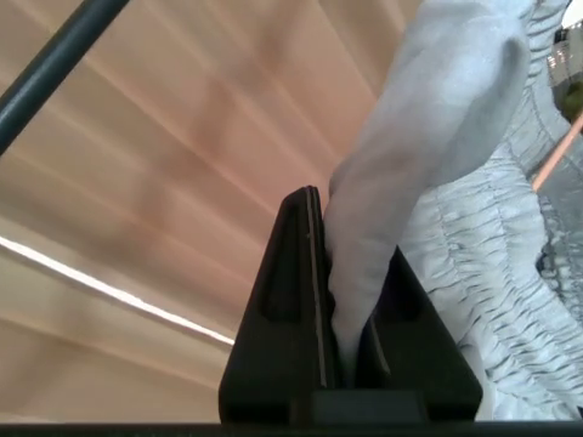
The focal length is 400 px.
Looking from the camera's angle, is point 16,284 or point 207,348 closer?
point 16,284

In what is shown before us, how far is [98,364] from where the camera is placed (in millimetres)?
658

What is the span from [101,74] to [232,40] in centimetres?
21.2

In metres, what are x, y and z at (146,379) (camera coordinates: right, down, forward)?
(-0.271, 0.300, 0.727)

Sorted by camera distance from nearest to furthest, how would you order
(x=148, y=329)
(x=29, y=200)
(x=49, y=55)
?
(x=49, y=55) → (x=29, y=200) → (x=148, y=329)

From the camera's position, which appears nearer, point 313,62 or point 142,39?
point 142,39

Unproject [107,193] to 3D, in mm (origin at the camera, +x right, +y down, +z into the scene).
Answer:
(-279, -38, 594)

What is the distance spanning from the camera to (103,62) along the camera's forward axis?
0.540m

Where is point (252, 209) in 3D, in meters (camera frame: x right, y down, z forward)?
(-0.077, -0.018, 0.761)

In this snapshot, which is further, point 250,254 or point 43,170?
point 250,254

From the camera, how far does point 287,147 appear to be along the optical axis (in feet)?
2.519

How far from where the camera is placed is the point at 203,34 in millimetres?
603

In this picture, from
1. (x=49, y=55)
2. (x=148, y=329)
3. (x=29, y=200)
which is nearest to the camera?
(x=49, y=55)

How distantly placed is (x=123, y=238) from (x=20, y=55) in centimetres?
28.2

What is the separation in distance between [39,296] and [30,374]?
0.124 meters

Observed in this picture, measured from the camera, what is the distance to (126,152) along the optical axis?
1.927 feet

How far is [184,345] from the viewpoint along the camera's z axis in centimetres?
75.7

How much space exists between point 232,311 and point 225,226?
0.629 ft

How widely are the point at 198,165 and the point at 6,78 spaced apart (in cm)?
27.9

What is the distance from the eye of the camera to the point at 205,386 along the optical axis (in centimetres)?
82.6

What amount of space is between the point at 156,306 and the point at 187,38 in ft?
1.467

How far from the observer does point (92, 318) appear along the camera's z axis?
2.075 feet

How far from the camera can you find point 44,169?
21.00 inches
